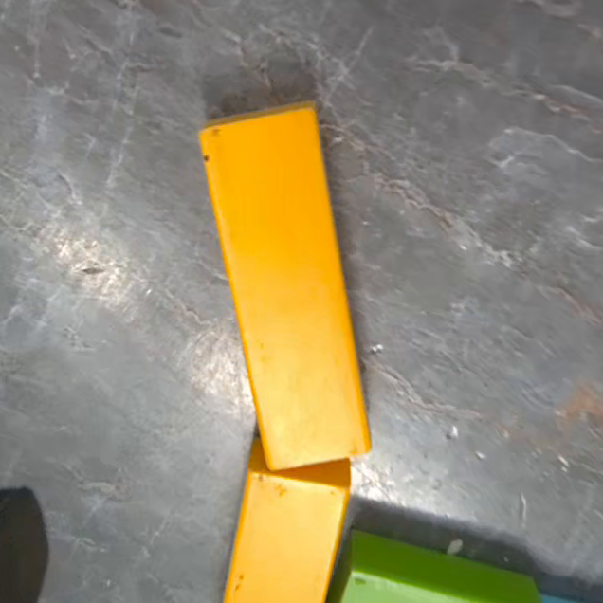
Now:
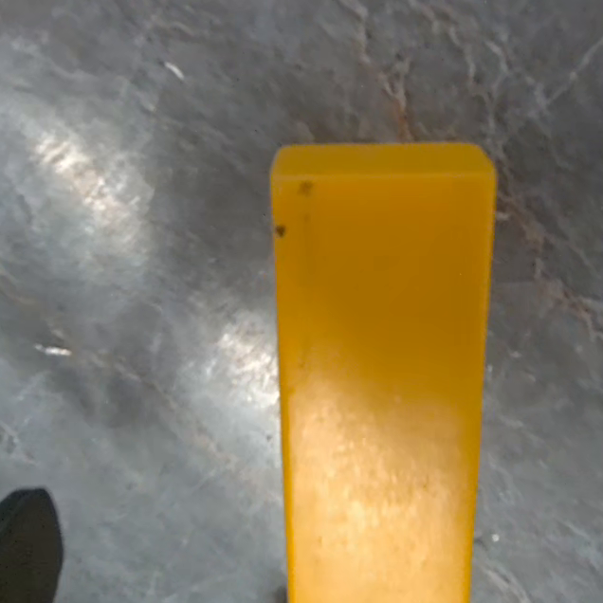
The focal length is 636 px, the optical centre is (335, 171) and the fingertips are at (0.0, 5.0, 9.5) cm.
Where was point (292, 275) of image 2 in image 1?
[217, 185]
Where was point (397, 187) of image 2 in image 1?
[263, 124]
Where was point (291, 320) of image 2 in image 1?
[223, 217]
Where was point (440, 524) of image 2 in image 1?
[329, 320]
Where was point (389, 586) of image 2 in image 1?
[308, 368]
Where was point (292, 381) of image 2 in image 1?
[231, 255]
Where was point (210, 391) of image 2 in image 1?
[189, 280]
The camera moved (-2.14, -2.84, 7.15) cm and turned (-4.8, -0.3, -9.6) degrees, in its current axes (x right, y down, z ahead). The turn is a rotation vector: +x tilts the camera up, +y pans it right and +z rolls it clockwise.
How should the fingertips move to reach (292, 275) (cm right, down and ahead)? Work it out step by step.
Match in image 1: (217, 185)
Lens distortion: small
Corrected for the turn = (217, 185) rotated by (4.8, 0.3, 9.6) degrees = (224, 112)
Disparity in y = 112 - 275 = -163 px
Pixels from centre = 112 - 171 = -59 px
Depth = (focal length × move down - pixels from centre × move ahead) / disparity = (636 × (-2.84) - (-59) × 7.15) / (-163) = (-1806.24 - (-421.85)) / (-163) = -1384.39 / (-163) = 8.5 cm
Right of the camera = (x - centre x) × depth / focal length = (292 - 335) × 8.5 / 636 = -0.6 cm
Down from the camera = (y - centre y) × depth / focal length = (275 - 171) × 8.5 / 636 = 1.4 cm
From the fingertips = (right, down, depth) - fingertips = (-0.6, 1.4, 8.5) - (0.0, 5.0, 9.5) = (-0.6, -3.6, -1.0) cm
Would closing now pinch that exact spot? no
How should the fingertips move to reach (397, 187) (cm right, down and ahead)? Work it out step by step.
Match in image 1: (263, 124)
Lens distortion: small
Corrected for the turn = (263, 124) rotated by (4.8, 0.3, 9.6) degrees = (279, 59)
Disparity in y = 59 - 187 = -128 px
Pixels from centre = 59 - 171 = -112 px
Depth = (focal length × move down - pixels from centre × move ahead) / disparity = (636 × (-2.84) - (-112) × 7.15) / (-128) = (-1806.24 - (-800.8)) / (-128) = -1005.44 / (-128) = 7.9 cm
Right of the camera = (x - centre x) × depth / focal length = (397 - 335) × 7.9 / 636 = 0.8 cm
Down from the camera = (y - centre y) × depth / focal length = (187 - 171) × 7.9 / 636 = 0.2 cm
From the fingertips = (right, down, depth) - fingertips = (0.8, 0.2, 7.9) - (0.0, 5.0, 9.5) = (0.8, -4.8, -1.6) cm
Would closing now pinch that exact spot? no
